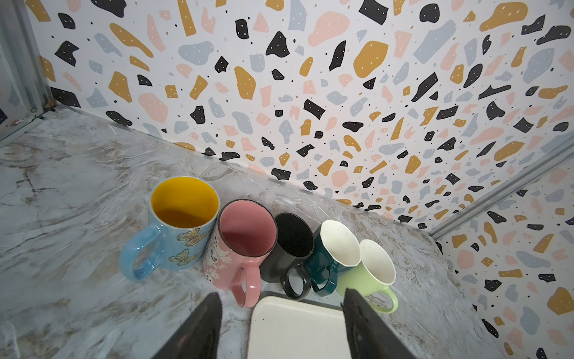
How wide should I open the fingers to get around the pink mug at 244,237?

About 8.0 cm

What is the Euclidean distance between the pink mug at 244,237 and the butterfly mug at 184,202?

About 11.0 cm

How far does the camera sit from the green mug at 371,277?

About 34.6 cm

